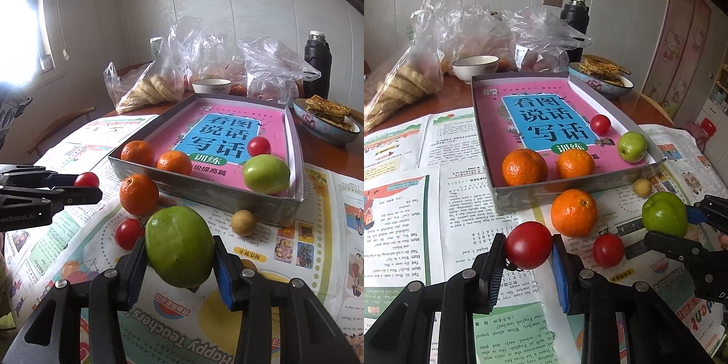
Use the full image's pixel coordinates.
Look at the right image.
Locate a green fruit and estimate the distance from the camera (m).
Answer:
[632, 146], 0.209 m

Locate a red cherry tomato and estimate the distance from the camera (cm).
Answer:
[528,245], 10.1 cm

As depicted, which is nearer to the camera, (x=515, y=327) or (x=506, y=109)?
(x=515, y=327)

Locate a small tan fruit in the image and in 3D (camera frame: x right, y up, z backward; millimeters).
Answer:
(642, 187), at (118, -5, -201)

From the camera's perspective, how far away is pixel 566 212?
14.5 cm

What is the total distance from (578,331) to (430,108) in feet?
1.343

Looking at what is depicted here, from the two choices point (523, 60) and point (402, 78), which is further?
point (523, 60)

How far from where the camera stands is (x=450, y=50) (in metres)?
0.337

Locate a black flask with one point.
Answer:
[575, 22]

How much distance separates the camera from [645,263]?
15.5 cm

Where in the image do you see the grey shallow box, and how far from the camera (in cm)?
(543,194), 16.2 cm

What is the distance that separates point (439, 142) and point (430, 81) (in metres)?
0.202

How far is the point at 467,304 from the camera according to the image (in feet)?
0.187

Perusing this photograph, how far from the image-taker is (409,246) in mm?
128

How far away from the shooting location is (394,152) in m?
0.202

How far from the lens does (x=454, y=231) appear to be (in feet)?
0.487

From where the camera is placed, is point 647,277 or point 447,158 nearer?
point 647,277

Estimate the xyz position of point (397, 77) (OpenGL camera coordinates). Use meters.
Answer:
(-0.288, 0.218, -0.231)

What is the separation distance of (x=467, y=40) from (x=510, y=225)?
47.2 cm

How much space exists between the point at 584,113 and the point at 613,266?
254 millimetres

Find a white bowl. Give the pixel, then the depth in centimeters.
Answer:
(476, 68), 32.2 centimeters

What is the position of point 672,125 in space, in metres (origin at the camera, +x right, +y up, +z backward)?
(0.371, 0.166, -0.423)

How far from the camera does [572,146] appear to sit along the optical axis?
0.237 m
